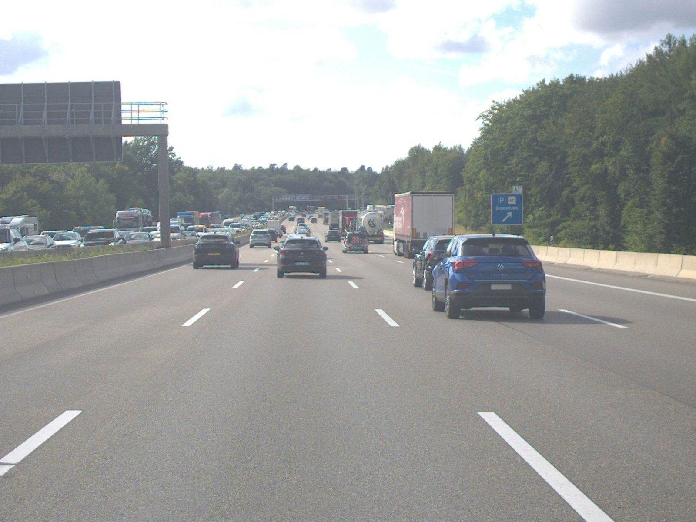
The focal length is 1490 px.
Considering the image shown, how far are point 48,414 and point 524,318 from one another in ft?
50.4

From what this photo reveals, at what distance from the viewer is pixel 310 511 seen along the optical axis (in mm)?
8329

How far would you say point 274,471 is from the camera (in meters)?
9.61

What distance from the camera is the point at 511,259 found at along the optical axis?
25403 mm

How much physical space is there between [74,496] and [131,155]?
71927 millimetres

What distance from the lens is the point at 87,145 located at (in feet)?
261

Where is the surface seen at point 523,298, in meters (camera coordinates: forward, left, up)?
(25.56, -3.01, -0.63)

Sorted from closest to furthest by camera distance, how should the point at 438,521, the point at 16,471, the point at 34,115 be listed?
the point at 438,521 < the point at 16,471 < the point at 34,115

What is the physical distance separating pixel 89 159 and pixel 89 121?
239 centimetres

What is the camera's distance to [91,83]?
261ft

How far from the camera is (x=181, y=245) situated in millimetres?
71732

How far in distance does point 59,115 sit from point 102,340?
5876 cm

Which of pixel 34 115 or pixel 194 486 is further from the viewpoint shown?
pixel 34 115

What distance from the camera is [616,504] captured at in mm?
8558

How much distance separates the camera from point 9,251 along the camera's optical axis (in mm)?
37379

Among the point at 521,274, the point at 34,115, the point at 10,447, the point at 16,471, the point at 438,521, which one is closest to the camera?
the point at 438,521

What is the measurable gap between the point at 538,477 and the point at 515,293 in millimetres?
15875

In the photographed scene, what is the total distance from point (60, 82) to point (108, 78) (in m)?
2.55

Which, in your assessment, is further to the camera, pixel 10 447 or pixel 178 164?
pixel 178 164

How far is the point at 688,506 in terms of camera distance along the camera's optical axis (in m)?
8.49

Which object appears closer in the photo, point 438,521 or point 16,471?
point 438,521

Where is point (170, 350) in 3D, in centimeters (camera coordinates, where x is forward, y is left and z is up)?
(1919, 228, -115)

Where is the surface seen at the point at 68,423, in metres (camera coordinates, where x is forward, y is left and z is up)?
(11.99, 2.25, -1.30)
